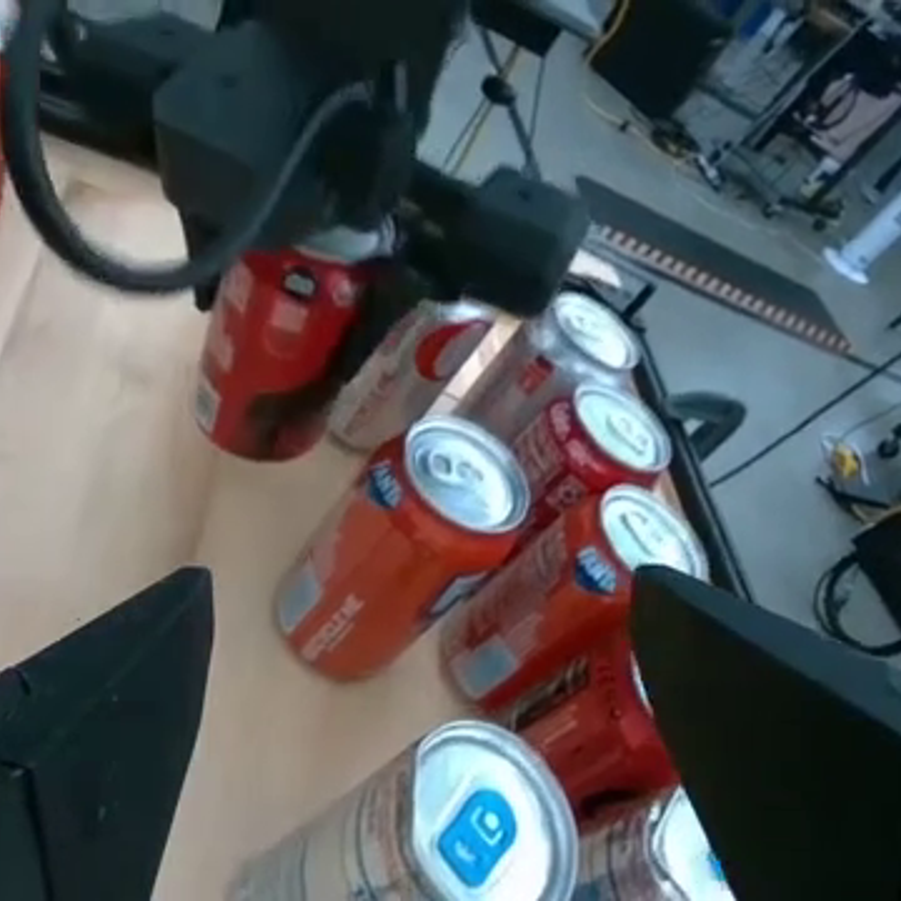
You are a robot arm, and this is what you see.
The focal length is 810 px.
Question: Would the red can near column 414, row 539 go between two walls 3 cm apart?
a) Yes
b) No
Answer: b)

